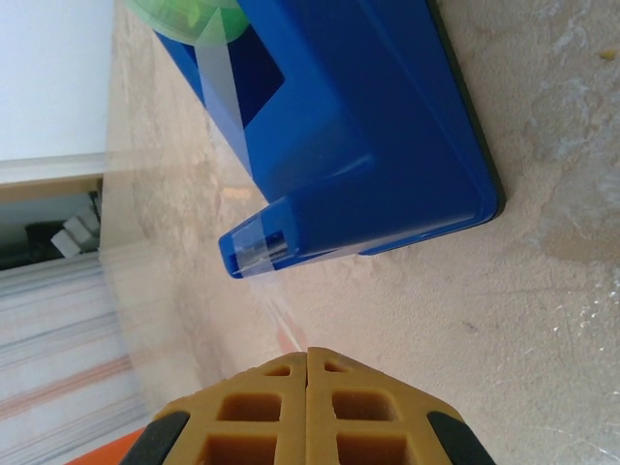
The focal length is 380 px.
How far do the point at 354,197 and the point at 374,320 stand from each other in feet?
0.315

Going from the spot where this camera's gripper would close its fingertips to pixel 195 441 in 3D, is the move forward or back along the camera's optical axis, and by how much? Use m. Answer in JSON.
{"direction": "back", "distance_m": 0.037}

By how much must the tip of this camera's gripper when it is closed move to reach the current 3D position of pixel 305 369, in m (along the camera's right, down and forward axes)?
(-0.001, -0.005, -0.014)

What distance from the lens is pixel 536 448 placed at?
0.388 feet

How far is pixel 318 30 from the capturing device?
88 millimetres

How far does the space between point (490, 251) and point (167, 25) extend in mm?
113

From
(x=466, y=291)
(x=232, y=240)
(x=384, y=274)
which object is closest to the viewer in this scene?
(x=232, y=240)

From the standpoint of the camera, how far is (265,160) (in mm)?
115

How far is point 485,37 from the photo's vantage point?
0.105 meters

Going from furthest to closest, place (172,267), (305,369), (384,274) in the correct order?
(172,267) → (384,274) → (305,369)

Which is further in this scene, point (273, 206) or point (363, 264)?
point (363, 264)

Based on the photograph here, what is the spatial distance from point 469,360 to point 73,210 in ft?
12.147

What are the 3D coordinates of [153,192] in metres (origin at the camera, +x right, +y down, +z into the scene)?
(-0.163, -0.040, 0.401)

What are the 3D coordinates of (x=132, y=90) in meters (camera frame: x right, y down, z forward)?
(-0.180, -0.143, 0.389)

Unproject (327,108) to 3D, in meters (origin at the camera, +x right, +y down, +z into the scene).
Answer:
(0.005, -0.029, 0.090)

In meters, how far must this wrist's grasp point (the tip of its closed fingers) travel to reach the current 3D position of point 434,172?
0.058

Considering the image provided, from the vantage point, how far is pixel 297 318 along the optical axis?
0.715 feet

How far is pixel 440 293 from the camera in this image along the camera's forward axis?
0.136 metres

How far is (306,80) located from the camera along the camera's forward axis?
9.0 centimetres

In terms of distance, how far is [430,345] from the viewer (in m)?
0.144

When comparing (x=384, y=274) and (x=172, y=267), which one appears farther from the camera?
(x=172, y=267)

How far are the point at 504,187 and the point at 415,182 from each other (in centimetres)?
3.4

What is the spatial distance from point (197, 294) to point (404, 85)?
30.3 cm

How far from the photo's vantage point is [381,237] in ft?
0.295

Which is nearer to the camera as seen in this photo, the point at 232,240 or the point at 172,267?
the point at 232,240

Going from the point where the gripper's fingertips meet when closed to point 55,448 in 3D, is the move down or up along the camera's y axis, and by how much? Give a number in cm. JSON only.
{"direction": "down", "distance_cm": 38.5}

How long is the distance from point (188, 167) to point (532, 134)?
259 mm
